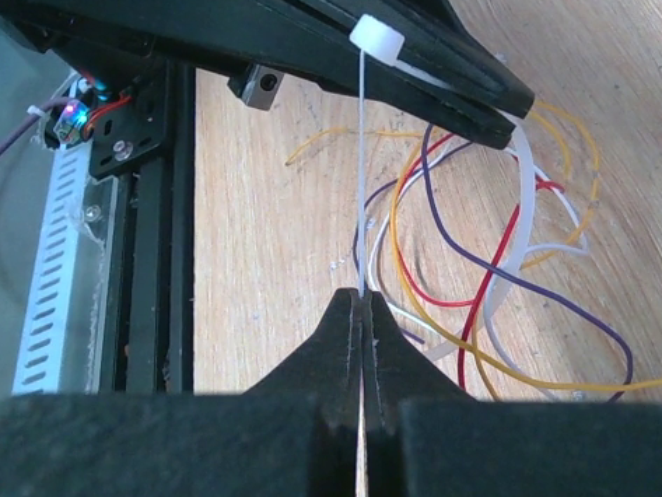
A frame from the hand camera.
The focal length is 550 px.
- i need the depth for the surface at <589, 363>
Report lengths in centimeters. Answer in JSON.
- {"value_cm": 21.7}
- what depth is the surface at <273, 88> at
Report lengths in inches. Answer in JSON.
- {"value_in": 7.3}
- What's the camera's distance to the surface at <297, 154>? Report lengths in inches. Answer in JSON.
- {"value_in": 13.6}
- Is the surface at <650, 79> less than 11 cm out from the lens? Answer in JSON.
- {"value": false}
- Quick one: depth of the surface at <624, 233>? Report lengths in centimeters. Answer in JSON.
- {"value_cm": 23.3}
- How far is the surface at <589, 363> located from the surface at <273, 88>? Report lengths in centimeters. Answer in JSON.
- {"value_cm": 16.3}
